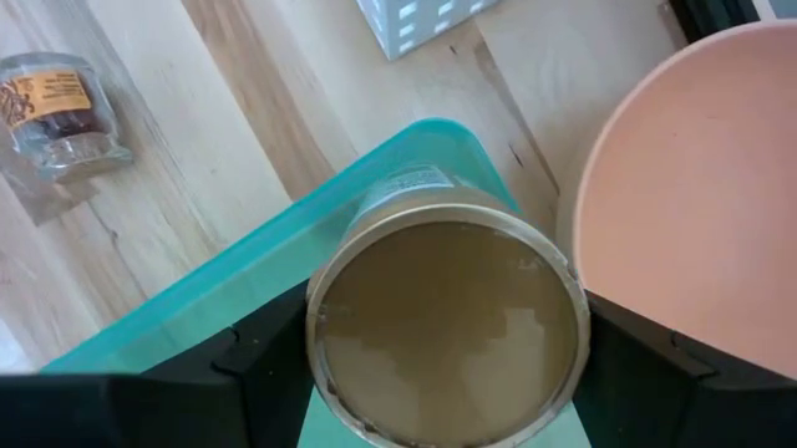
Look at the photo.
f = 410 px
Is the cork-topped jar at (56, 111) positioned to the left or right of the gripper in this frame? left
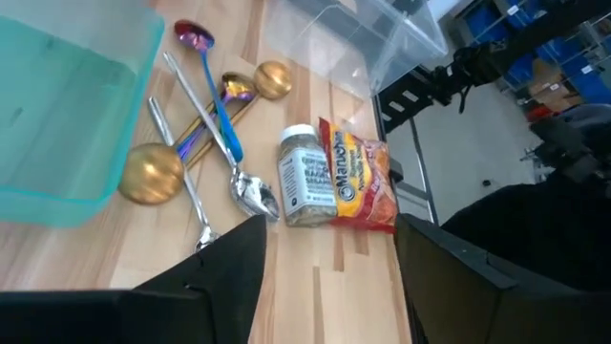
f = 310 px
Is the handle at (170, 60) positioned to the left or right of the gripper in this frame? left
